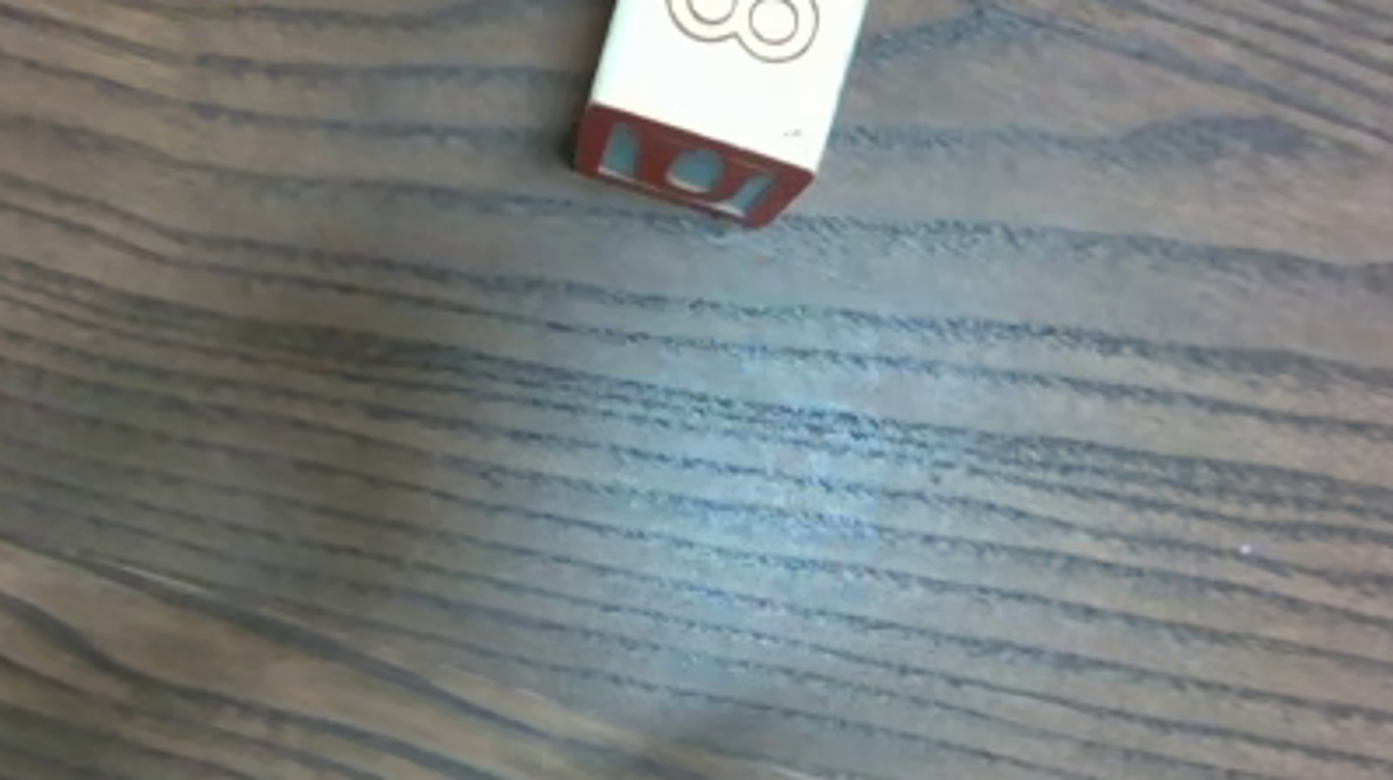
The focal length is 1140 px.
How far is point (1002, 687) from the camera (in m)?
0.18
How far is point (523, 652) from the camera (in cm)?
17.2
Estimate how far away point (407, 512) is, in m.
0.17
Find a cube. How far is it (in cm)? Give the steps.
Position in the image: (740, 8)
Edge pixels: (615, 19), (843, 89)
Apparent span = √((843 - 615)² + (89 - 19)²) = 239 px
Physical span ≈ 2.9 cm
Depth = focal length · physical span / apparent span = 1140 · 2.9 / 239 = 13.8 cm
